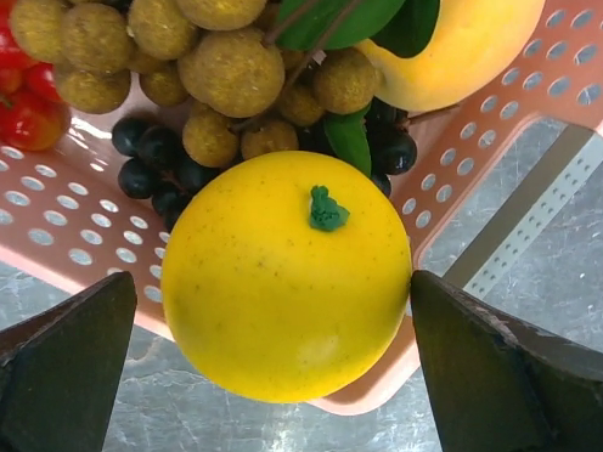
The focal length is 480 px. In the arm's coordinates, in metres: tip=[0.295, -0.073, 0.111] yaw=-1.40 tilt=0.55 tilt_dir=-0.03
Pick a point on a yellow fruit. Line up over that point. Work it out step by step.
Yellow fruit: pixel (285, 309)
Where the gripper would land: (269, 279)
Error right in the image ≈ 0.001 m
Error up in the image ≈ 0.004 m
Image right, in the arm's axes = (cos(yaw), sin(yaw)) = (cos(-1.40), sin(-1.40)) = (0.170, -0.985)
Image up, in the arm's axes = (-sin(yaw), cos(yaw)) = (0.985, 0.170)
Move = error right · image right + error up · image up = 0.001 · (0.170, -0.985) + 0.004 · (0.985, 0.170) = (0.004, 0.000) m
New position = tip + move = (0.295, -0.073) + (0.004, 0.000) = (0.299, -0.073) m
Length of the move = √(0.004² + 0.000²) = 0.004 m
Lined up to begin with (within 0.02 m)? 0.004 < 0.02, so yes
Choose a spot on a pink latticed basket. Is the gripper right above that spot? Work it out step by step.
Pink latticed basket: pixel (49, 213)
Where the gripper would land: (269, 279)
Error right in the image ≈ -0.078 m
Error up in the image ≈ 0.010 m
Image right, in the arm's axes = (cos(yaw), sin(yaw)) = (cos(-1.40), sin(-1.40)) = (0.170, -0.985)
Image up, in the arm's axes = (-sin(yaw), cos(yaw)) = (0.985, 0.170)
Move = error right · image right + error up · image up = -0.078 · (0.170, -0.985) + 0.010 · (0.985, 0.170) = (-0.003, 0.079) m
New position = tip + move = (0.295, -0.073) + (-0.003, 0.079) = (0.292, 0.006) m
Length of the move = √((-0.003)² + 0.079²) = 0.079 m
Lined up (within 0.02 m)? 0.079 ≥ 0.02, so no
